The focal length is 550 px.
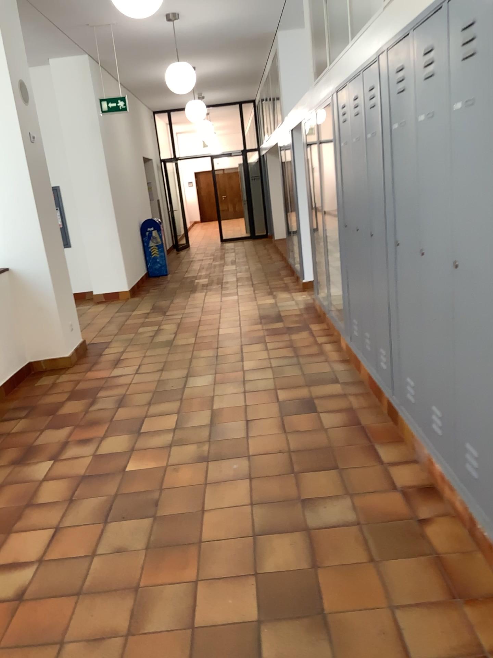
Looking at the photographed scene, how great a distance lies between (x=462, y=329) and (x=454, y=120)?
82 cm

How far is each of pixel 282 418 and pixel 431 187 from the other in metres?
1.88

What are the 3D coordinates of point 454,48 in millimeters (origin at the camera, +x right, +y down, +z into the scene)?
(773, -1008, 2027)

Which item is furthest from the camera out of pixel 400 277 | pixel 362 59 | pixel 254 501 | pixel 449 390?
pixel 362 59

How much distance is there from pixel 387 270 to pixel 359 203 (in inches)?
28.7

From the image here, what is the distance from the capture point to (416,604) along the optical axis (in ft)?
6.69

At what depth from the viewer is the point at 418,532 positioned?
2430 mm

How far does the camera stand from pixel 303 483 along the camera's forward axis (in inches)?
115

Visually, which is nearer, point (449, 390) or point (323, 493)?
point (449, 390)

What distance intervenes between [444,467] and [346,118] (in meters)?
2.51

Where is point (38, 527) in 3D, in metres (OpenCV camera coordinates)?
(-1.06, 1.05, 2.80)

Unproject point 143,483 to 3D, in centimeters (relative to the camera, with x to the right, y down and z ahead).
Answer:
(-57, 91, 309)

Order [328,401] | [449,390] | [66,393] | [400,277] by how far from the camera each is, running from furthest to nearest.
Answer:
[66,393] > [328,401] > [400,277] > [449,390]

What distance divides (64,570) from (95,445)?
4.12ft

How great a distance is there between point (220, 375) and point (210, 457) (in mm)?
1389

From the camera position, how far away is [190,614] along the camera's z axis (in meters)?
2.11

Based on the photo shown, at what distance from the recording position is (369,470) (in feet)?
9.75

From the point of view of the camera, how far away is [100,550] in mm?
2551

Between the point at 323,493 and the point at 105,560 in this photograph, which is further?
the point at 323,493

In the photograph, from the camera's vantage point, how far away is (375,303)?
3652 millimetres

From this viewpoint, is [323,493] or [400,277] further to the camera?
[400,277]

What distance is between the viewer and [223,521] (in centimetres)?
266

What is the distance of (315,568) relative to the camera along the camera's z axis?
2.27 metres
